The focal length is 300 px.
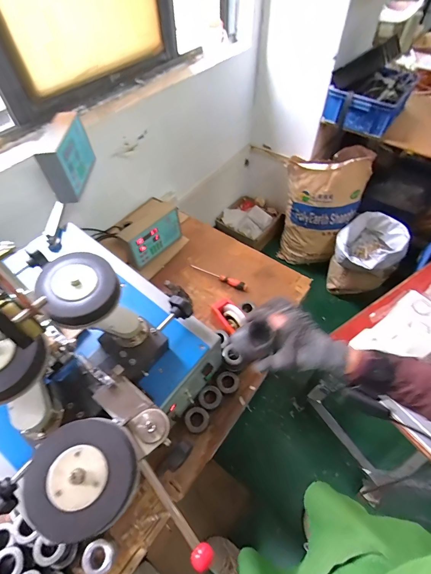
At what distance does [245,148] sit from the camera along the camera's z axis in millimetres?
1778

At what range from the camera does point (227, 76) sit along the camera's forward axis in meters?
1.492

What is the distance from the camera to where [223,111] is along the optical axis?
5.386 ft

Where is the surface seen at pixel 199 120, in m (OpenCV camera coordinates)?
(-0.093, -0.953, 1.721)

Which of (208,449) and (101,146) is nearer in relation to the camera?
(208,449)

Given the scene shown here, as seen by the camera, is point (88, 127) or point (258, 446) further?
point (258, 446)

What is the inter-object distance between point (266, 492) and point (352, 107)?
165.7cm

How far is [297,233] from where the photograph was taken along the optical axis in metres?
1.702

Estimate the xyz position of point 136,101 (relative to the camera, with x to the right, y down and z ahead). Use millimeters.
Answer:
(-287, -677, 1095)

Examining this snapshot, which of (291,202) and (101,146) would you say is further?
(291,202)

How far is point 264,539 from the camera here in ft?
3.810

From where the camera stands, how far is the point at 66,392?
1.995ft

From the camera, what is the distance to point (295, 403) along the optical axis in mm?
1371

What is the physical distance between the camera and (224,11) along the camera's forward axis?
1287 mm

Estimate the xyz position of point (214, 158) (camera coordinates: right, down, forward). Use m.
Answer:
(-0.006, -0.810, 1.896)

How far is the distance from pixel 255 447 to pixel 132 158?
1.320 metres

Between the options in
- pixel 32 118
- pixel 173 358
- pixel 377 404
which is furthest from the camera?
pixel 32 118

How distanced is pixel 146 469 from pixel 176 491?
30.1 centimetres

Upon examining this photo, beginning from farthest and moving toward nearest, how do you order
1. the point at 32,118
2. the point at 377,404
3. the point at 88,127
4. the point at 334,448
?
the point at 334,448, the point at 88,127, the point at 32,118, the point at 377,404

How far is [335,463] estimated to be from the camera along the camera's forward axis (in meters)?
1.280

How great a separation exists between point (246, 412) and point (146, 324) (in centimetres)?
91.5

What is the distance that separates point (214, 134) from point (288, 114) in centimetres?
46.7

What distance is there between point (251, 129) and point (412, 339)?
4.563 feet
